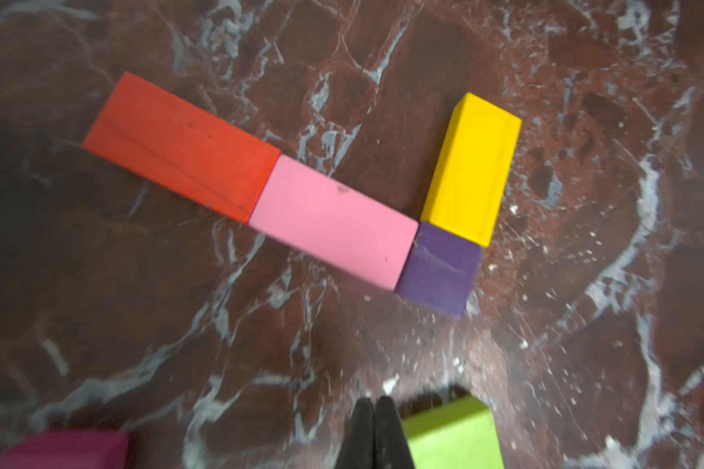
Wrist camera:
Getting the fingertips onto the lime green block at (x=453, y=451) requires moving 3 cm to the right, 3 cm down and 1 cm forward.
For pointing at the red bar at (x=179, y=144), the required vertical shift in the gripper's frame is up.
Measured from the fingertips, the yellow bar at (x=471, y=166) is 10 cm away.
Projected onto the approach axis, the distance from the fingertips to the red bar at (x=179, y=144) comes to 5 cm.
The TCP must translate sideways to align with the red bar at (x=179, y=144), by 7 cm to the left.
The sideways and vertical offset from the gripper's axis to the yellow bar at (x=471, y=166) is 4 cm to the right and 6 cm up.
